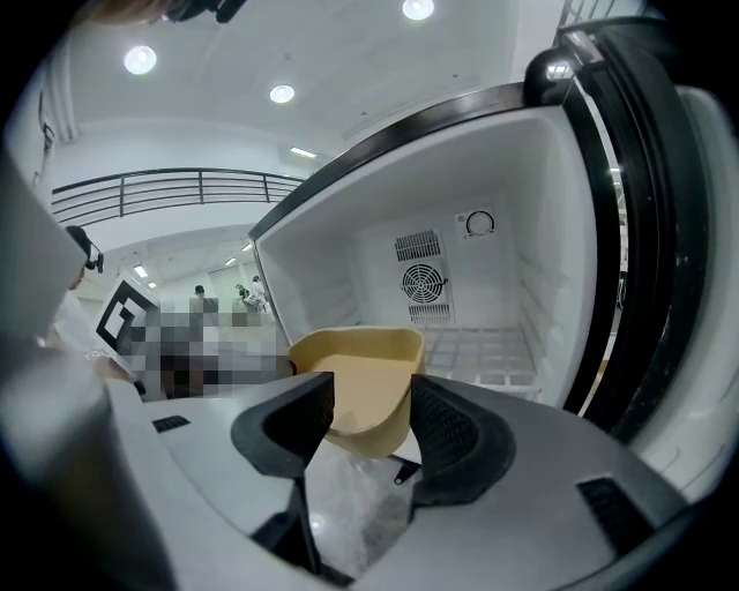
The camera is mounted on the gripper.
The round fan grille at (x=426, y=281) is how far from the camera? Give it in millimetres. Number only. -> 326
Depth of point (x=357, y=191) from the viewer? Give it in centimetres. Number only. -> 15.2
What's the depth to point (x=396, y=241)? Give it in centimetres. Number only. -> 34.6
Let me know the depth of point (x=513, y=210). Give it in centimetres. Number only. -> 19.8
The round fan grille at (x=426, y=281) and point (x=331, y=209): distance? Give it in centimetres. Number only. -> 21.8
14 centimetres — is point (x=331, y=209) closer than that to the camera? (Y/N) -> N
